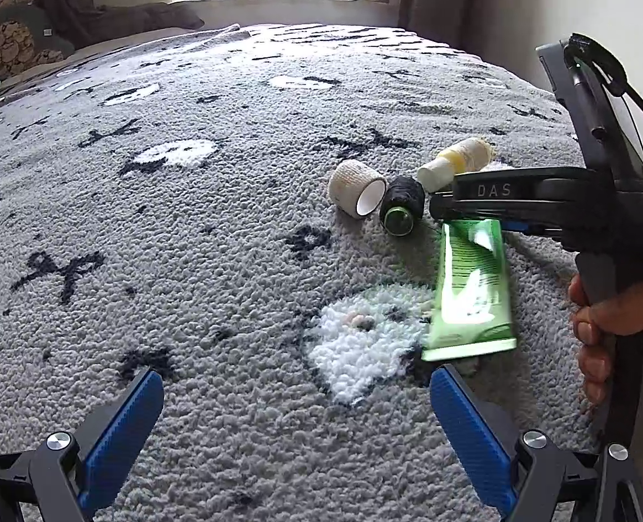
**Ranking the grey blanket at [187, 262] and pixel [104, 350] by distance from the camera, which comes out farther?**
grey blanket at [187, 262]

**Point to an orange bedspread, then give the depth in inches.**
not visible

**green tube visible?**
yes

**delta depth pixel [224, 72] vs pixel [267, 304] (inches)? Round it. Just the number.**
11

